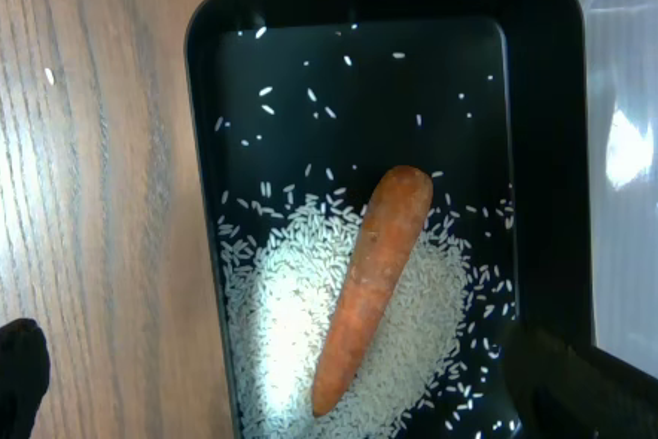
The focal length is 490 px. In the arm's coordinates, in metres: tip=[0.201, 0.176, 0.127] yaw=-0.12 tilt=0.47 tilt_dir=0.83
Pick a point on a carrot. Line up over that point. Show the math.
Carrot: pixel (374, 282)
Where the gripper would land: (185, 220)
Error right in the picture ~ 0.084 m
Error up in the picture ~ -0.028 m
Picture right, in the arm's axes = (cos(yaw), sin(yaw)) = (cos(-0.12), sin(-0.12)) = (0.993, -0.120)
Picture up, in the arm's axes = (-sin(yaw), cos(yaw)) = (0.120, 0.993)
Move = error right * picture right + error up * picture up = 0.084 * (0.993, -0.120) + (-0.028) * (0.120, 0.993) = (0.080, -0.038) m
Goal = tip + move = (0.201, 0.176) + (0.080, -0.038) = (0.281, 0.138) m
Length of the move = sqrt(0.080**2 + (-0.038)**2) = 0.089 m
Lined up before the move (within 0.02 m)? 0.089 >= 0.02, so no
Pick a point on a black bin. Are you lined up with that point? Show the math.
Black bin: pixel (386, 14)
Where the gripper would land: (185, 220)
Error right in the picture ~ 0.097 m
Error up in the picture ~ 0.100 m
Picture right, in the arm's axes = (cos(yaw), sin(yaw)) = (cos(-0.12), sin(-0.12)) = (0.993, -0.120)
Picture up, in the arm's axes = (-sin(yaw), cos(yaw)) = (0.120, 0.993)
Move = error right * picture right + error up * picture up = 0.097 * (0.993, -0.120) + 0.100 * (0.120, 0.993) = (0.108, 0.088) m
Goal = tip + move = (0.201, 0.176) + (0.108, 0.088) = (0.309, 0.264) m
Length of the move = sqrt(0.108**2 + 0.088**2) = 0.139 m
Lined up (within 0.02 m)? 0.139 >= 0.02, so no
